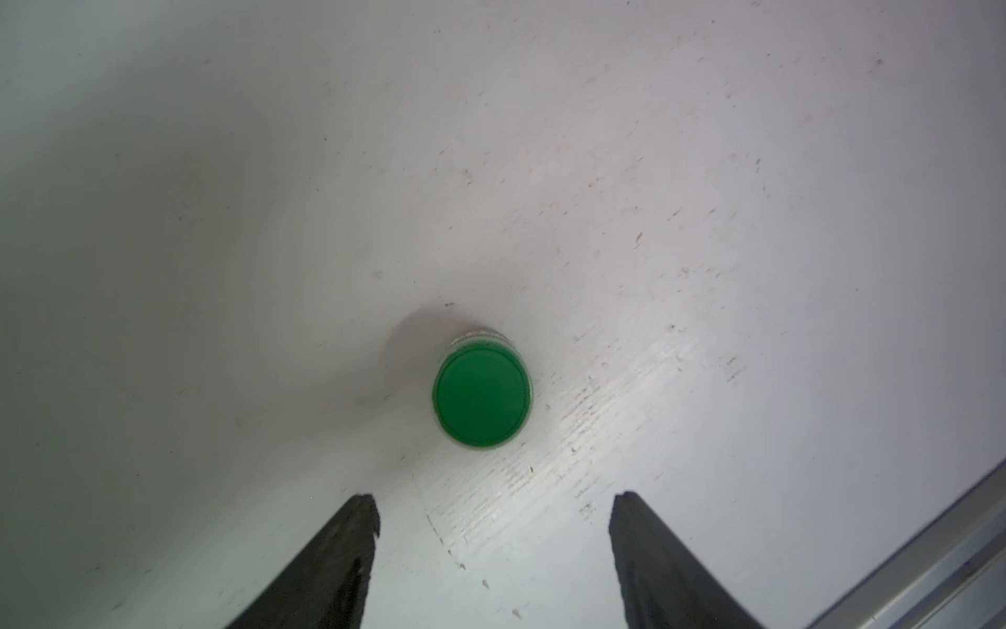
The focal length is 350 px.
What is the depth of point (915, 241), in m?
0.151
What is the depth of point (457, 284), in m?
0.142
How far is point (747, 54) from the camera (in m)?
0.144
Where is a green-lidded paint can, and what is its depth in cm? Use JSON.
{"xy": [483, 383], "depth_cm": 11.1}
